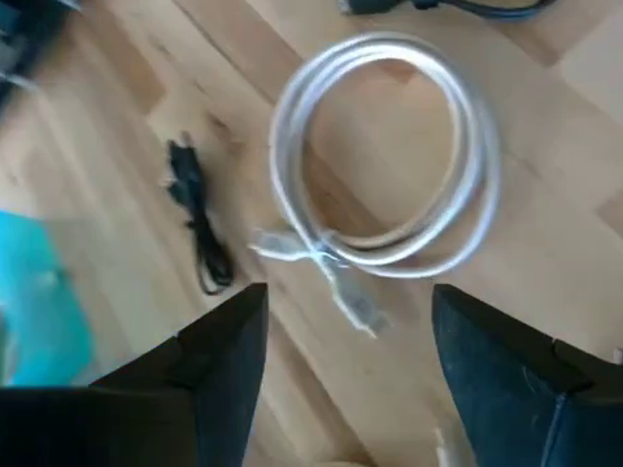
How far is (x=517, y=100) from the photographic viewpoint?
0.230 meters

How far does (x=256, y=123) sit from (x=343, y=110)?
7.1 centimetres

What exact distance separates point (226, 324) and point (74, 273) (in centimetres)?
39.3

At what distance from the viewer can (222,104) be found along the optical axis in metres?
0.335

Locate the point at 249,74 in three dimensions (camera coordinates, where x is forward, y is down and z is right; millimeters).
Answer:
(324, -122, -47)

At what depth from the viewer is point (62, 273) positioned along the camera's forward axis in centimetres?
41.1

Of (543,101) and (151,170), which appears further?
(151,170)

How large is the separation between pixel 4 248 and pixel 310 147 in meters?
0.296

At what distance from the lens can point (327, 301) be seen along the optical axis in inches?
10.79

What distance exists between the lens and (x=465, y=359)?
87mm

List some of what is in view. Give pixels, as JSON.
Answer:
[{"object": "white cable coil", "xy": [388, 164]}]

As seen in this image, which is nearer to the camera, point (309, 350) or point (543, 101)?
point (543, 101)

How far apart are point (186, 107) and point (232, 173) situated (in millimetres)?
81

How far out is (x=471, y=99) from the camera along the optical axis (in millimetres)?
220

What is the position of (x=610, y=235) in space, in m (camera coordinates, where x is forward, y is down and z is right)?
(0.203, 0.001, 0.148)

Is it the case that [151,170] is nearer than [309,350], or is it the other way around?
[309,350]

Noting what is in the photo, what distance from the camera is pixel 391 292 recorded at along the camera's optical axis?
25.4 centimetres

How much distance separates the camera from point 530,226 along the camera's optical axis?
0.220 metres
